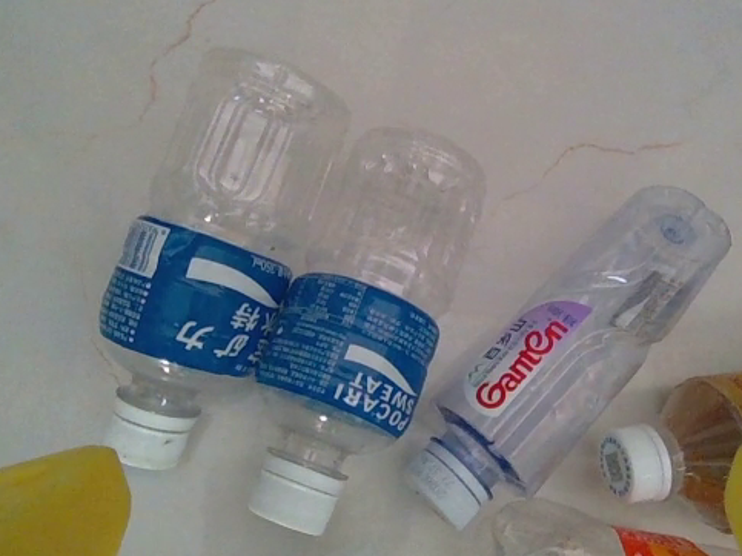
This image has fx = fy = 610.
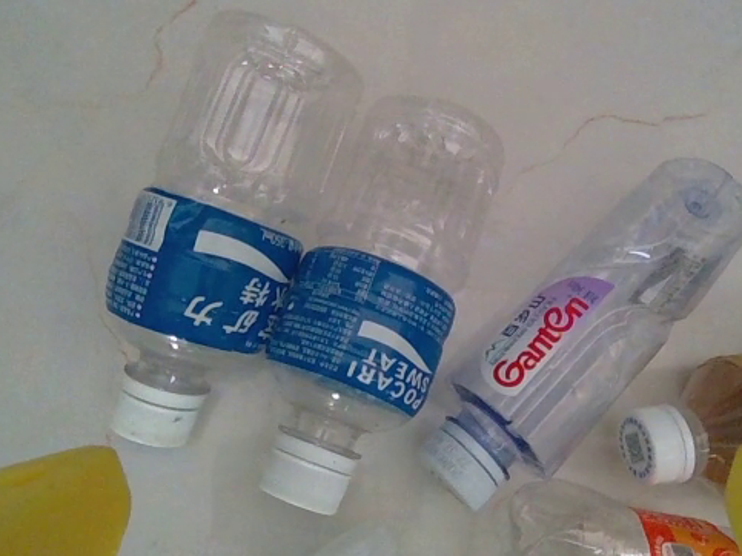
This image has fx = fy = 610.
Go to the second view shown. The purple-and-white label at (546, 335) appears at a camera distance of 9 inches.
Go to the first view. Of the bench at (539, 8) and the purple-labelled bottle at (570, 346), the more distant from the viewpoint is the bench.
